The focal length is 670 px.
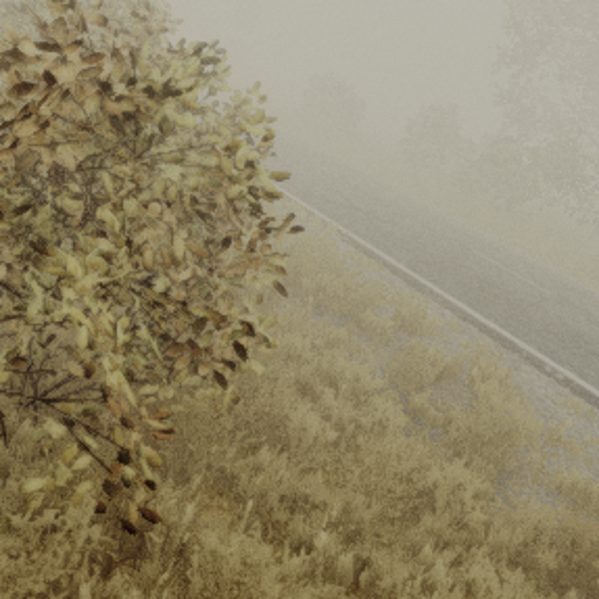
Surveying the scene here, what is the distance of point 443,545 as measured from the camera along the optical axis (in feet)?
17.1

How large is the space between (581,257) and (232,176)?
1871cm

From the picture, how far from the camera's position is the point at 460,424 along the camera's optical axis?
248 inches

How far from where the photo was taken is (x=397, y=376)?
7.73m

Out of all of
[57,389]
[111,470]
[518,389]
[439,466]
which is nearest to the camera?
[111,470]

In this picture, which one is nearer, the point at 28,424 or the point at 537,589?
the point at 28,424

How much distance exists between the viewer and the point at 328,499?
4.69 m

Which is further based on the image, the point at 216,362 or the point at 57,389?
the point at 57,389

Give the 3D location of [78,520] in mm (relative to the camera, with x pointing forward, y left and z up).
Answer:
(3741, 1128, -1119)

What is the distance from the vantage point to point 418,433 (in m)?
6.77

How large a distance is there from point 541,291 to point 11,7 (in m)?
10.7

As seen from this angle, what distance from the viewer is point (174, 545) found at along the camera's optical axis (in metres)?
4.27

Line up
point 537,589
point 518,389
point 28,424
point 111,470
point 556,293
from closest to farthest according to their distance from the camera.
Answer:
point 111,470, point 28,424, point 537,589, point 518,389, point 556,293

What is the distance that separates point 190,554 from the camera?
13.7ft

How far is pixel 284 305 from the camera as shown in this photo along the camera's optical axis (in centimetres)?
868

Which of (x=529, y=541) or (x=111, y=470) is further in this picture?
(x=529, y=541)

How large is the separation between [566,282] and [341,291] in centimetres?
928

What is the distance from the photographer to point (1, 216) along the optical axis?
11.1 feet

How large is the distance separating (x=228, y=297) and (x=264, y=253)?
1.99ft

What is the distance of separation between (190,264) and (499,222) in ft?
60.0

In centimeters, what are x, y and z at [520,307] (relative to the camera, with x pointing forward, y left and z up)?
(1169, -397, -10)

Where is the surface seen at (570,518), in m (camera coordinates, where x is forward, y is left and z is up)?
(5.02, -2.02, -1.58)

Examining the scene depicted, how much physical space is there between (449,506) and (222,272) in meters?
2.72
